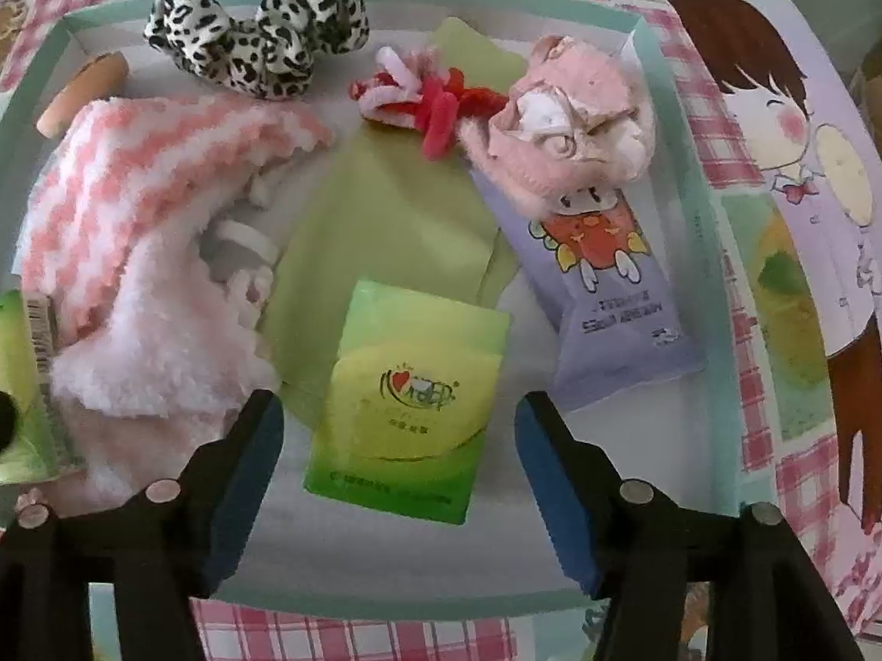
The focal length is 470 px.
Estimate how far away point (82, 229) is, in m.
0.123
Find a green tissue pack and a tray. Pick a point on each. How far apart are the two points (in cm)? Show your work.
Green tissue pack: pixel (414, 379), depth ≈ 12.5 cm
Tray: pixel (315, 556), depth ≈ 13.1 cm
Gap in the image plane ≈ 6.9 cm
Depth gap = 13.1 - 12.5 = 0.6 cm
Total distance = √(gap in the image plane² + depth gap²) = √(6.9² + 0.6²) = 6.9 cm
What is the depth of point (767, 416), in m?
0.144
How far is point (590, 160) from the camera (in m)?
0.132
